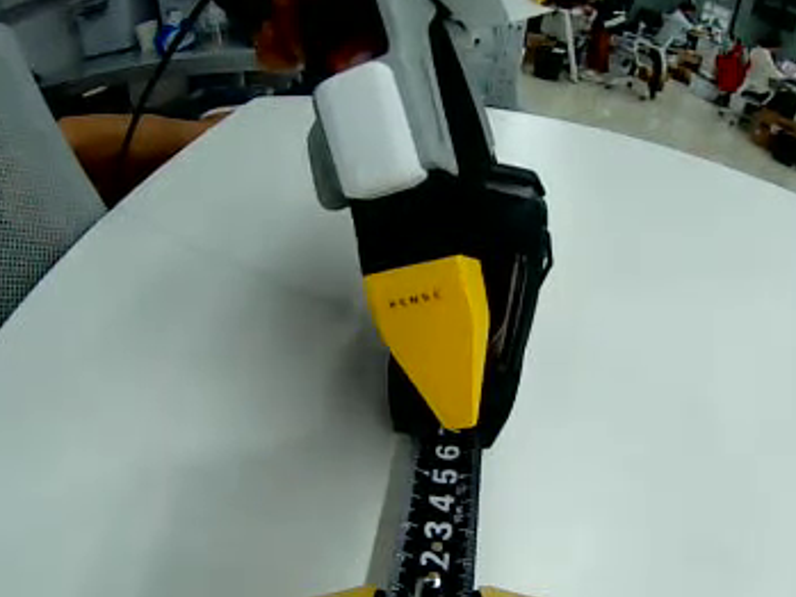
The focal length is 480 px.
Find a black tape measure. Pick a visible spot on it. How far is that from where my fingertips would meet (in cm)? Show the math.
Where the fingertips would meet: at (448, 584), depth ≈ 12.5 cm
Black tape measure: at (429, 595), depth ≈ 11.8 cm
Ahead = object depth − fingertip depth = 11.8 − 12.5 = -0.7 cm
Right of the fingertips ≈ -0.5 cm
Down from the fingertips ≈ 0.0 cm
Straight-line distance = √(ahead² + right² + down²) = √((-0.7)² + (-0.5)² + 0.0²) = 0.9 cm
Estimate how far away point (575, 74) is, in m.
3.596
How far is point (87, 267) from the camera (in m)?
0.242
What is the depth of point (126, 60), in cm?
93.8
